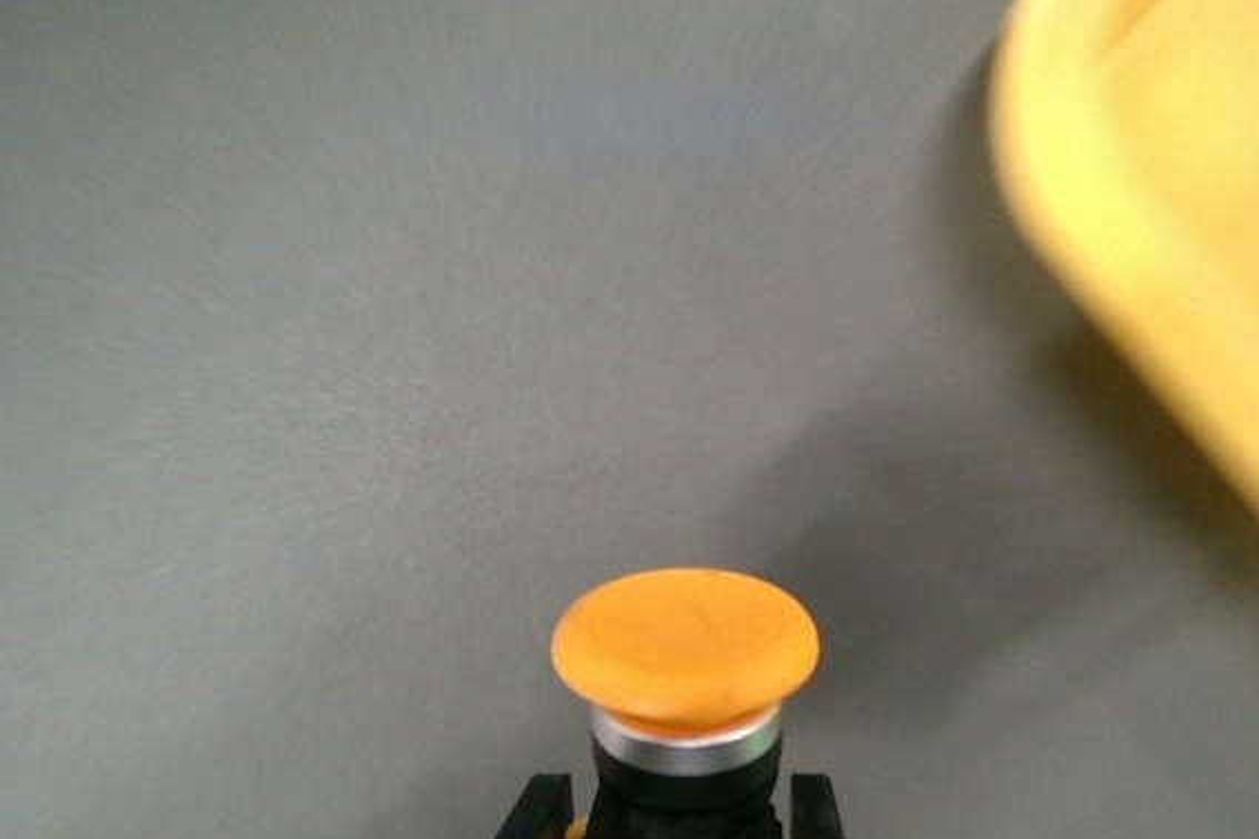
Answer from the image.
**The orange-yellow-capped button narrower than 20 millimetres?
Options: No | Yes**
No

**From the camera's view, compared with the yellow tray seen at [1206, 152], is the orange-yellow-capped button right or left?
Options: right | left**
left

**Tell me whether the orange-yellow-capped button needs to go down or up in the image to reach the yellow tray seen at [1206, 152].
Options: down | up**
up

